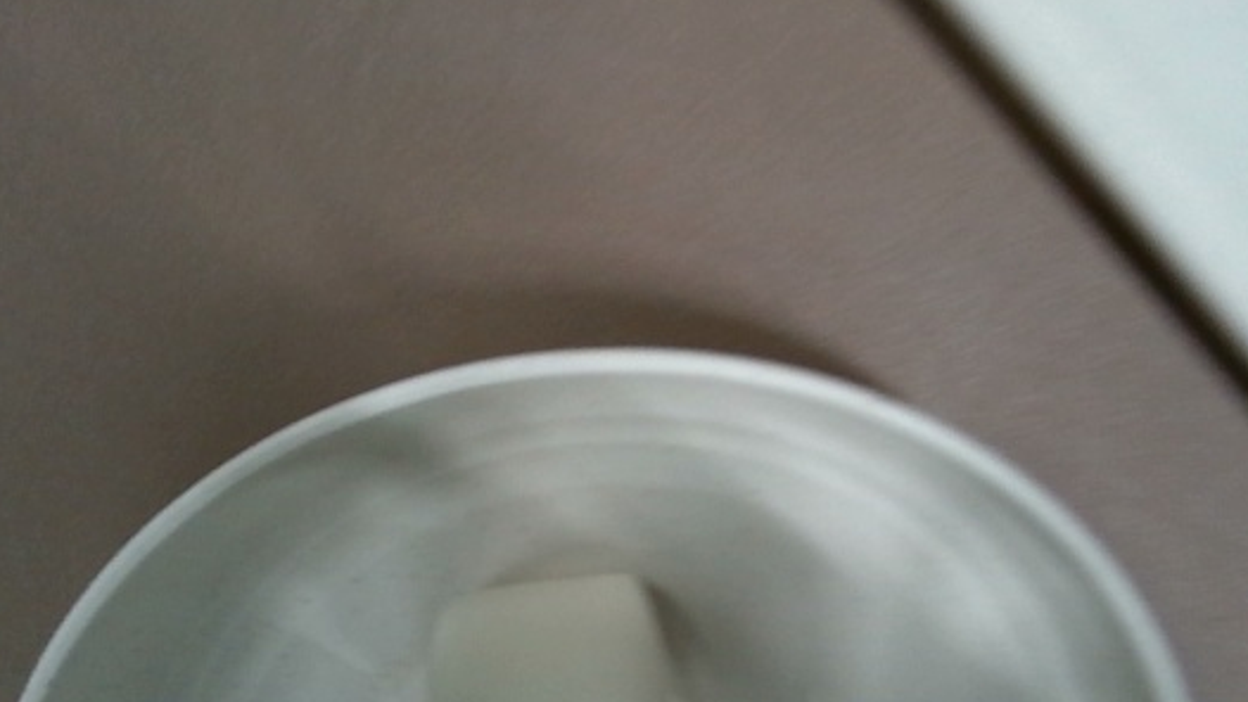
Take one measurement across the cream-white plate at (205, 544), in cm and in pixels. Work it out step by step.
Actual span ≈ 19.6 cm
Edge pixels: (27, 690), (1185, 690)
Apparent span = 1185 - 27 = 1158 px
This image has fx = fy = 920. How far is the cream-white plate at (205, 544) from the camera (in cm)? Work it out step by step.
Depth = focal length · actual span / apparent span = 920 · 19.6 / 1158 = 15.6 cm
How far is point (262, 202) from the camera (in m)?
0.133
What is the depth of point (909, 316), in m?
0.147
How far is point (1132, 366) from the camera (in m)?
0.153
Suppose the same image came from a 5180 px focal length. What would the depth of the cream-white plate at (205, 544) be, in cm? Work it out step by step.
Depth = focal length · actual span / apparent span = 5180 · 19.6 / 1158 = 87.7 cm
